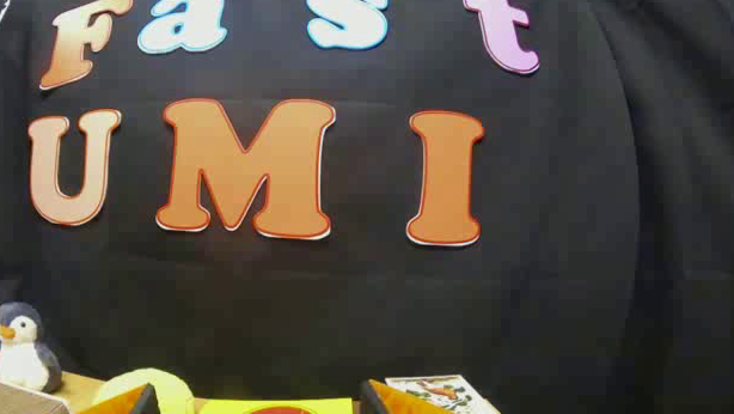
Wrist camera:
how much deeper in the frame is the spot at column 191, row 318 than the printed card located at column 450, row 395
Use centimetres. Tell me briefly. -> Approximately 15.8 cm.
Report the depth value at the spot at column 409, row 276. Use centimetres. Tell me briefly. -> That's 77.9 cm.
